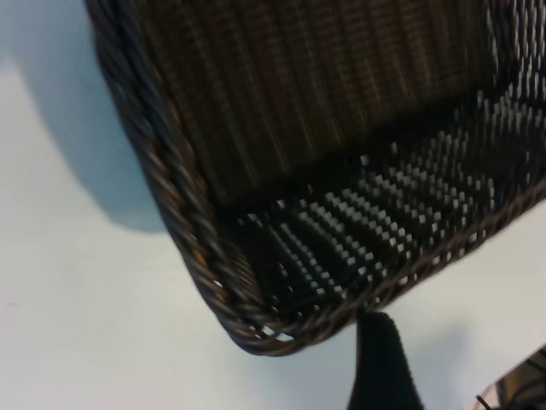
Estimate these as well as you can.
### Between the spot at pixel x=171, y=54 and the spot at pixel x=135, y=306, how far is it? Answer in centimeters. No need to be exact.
17 cm

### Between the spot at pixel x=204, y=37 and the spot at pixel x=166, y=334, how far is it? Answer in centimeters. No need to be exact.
21 cm

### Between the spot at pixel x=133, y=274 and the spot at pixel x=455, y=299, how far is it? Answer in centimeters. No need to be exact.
33 cm

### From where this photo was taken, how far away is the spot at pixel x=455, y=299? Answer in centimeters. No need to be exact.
46 cm

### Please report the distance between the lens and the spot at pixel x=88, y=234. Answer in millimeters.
279 mm

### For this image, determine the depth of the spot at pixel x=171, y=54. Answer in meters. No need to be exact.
0.26 m

